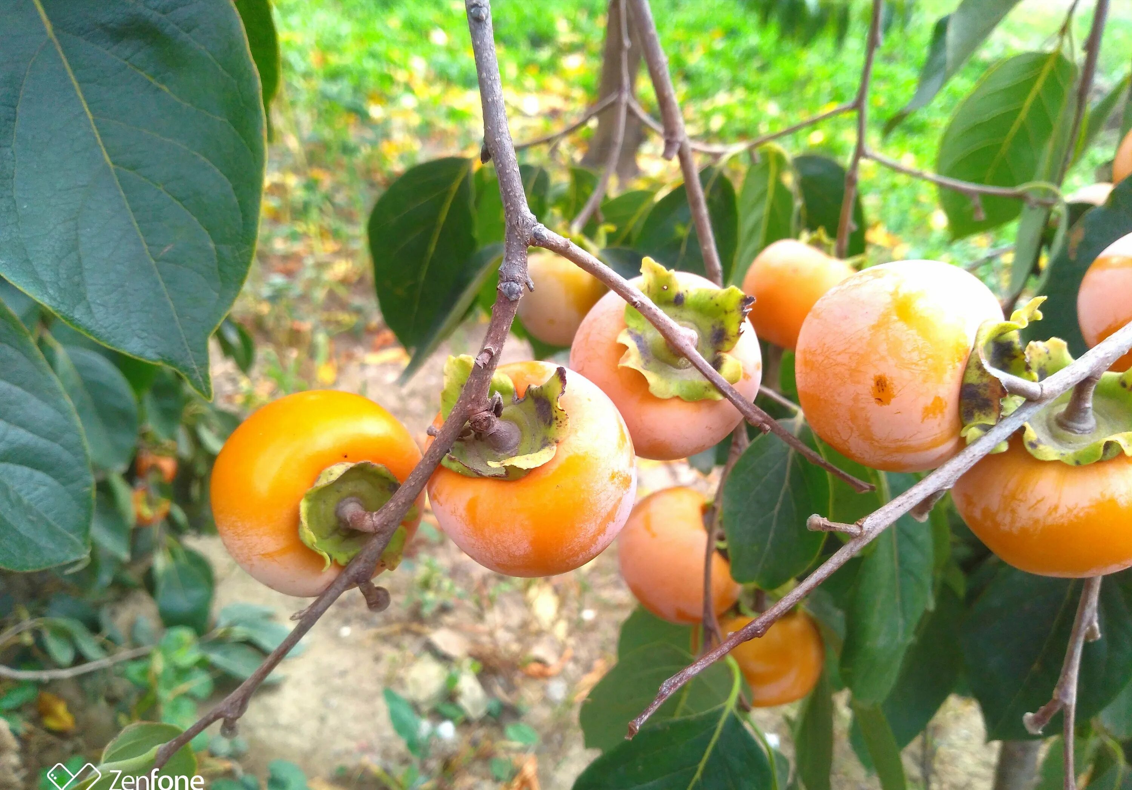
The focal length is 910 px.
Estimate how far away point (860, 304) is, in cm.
25.0
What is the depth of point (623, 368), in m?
0.281
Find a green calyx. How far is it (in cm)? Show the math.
Location: (700, 326)
Opposite edges: (676, 396), (692, 285)
Size in pixels = √((692 - 676)² + (396 - 285)²) = 112 px
Physical size ≈ 3.5 cm
Depth = focal length · physical size / size in pixels = 910 · 3.5 / 112 = 28.4 cm
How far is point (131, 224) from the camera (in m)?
0.249
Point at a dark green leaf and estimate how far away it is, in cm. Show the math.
Location: (422, 246)
Opposite edges: (406, 348), (438, 160)
Size in pixels = √((438 - 406)² + (348 - 160)²) = 191 px
Physical size ≈ 9.4 cm
Depth = focal length · physical size / size in pixels = 910 · 9.4 / 191 = 44.8 cm
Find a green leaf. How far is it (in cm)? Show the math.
Location: (886, 605)
Opposite edges: (862, 703), (914, 479)
Size in pixels = √((914 - 862)² + (703 - 479)²) = 230 px
Physical size ≈ 9.2 cm
Depth = focal length · physical size / size in pixels = 910 · 9.2 / 230 = 36.4 cm
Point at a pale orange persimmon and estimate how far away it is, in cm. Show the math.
Location: (548, 491)
Opposite edges: (476, 559), (620, 416)
Size in pixels = √((620 - 476)² + (559 - 416)²) = 203 px
Physical size ≈ 5.6 cm
Depth = focal length · physical size / size in pixels = 910 · 5.6 / 203 = 25.1 cm
